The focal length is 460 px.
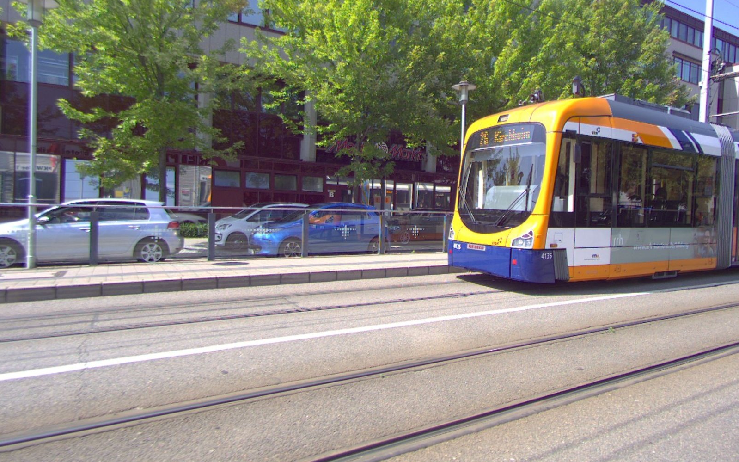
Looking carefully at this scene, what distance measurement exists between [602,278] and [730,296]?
1937mm

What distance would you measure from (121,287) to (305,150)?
16705 millimetres

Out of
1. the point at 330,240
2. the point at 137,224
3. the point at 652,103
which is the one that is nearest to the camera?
the point at 652,103

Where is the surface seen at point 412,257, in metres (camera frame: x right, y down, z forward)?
(0.85, 0.51, 9.02)

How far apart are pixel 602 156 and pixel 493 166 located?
6.97 ft

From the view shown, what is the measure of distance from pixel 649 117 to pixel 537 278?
11.7 ft

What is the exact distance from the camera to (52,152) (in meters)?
15.8

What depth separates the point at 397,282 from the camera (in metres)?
7.43

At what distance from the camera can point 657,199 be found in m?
9.89

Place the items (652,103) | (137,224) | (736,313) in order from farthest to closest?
(137,224) > (652,103) > (736,313)

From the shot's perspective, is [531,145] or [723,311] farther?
[531,145]

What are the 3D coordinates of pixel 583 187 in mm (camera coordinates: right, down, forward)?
(3616, -711, 7567)

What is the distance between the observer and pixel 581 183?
7524 millimetres

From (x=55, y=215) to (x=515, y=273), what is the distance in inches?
372

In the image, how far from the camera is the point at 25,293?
5883 mm

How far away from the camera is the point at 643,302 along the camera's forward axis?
641cm

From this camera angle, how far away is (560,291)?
22.9 feet

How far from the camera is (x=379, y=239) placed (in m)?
11.2

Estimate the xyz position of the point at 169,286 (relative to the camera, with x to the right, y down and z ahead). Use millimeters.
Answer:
(-2861, 756, 6608)

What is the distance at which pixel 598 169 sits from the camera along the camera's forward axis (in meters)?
7.72

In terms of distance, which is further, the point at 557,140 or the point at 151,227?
the point at 151,227

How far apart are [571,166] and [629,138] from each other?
1113 millimetres

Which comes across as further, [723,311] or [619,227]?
[619,227]
